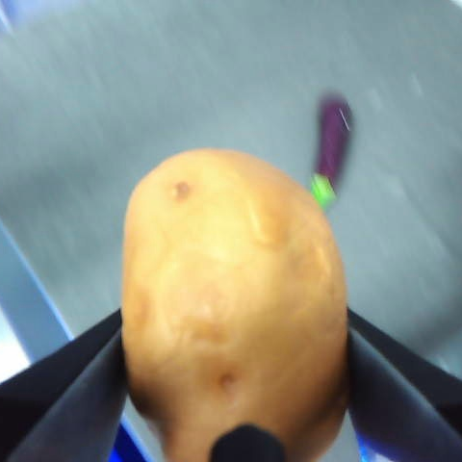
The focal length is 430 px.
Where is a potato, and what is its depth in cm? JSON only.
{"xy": [234, 308], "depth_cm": 8.4}
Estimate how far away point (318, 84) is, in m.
0.636
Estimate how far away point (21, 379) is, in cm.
8.4
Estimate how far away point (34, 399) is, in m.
0.076
